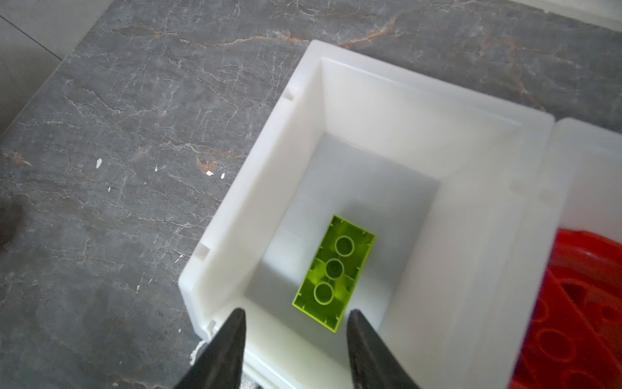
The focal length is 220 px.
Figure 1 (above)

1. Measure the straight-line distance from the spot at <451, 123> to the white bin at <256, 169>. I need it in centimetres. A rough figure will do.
It comes to 10 cm.
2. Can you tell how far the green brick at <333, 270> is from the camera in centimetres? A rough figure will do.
It's roughly 15 cm from the lens.
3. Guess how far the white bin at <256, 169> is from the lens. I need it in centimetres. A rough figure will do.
Estimated at 11 cm.
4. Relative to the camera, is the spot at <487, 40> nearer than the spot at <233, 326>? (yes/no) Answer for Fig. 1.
no
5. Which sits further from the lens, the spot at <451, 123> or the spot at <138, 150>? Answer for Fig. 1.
The spot at <138, 150>.
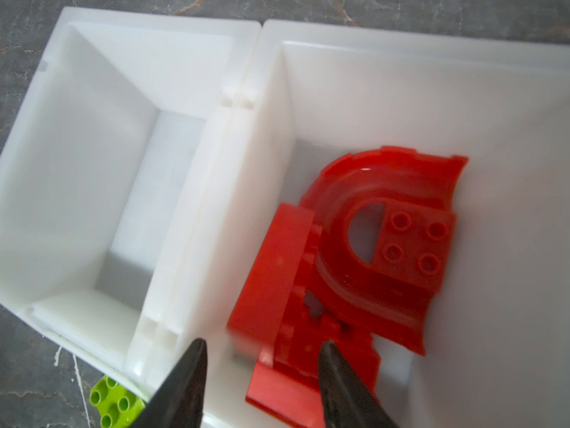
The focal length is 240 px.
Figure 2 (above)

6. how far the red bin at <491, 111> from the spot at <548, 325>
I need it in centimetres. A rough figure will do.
It's about 7 cm.
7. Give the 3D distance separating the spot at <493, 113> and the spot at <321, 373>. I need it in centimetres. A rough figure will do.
Best guess: 12 cm.
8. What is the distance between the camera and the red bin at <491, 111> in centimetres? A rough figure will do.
Around 10 cm.
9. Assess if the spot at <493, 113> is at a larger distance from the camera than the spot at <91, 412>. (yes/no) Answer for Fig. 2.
no
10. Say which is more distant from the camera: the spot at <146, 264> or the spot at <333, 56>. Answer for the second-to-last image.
The spot at <146, 264> is further.
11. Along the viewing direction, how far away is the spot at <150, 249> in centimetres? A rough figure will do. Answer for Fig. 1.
20 cm, roughly.
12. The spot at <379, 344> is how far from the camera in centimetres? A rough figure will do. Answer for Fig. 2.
I'd say 14 cm.
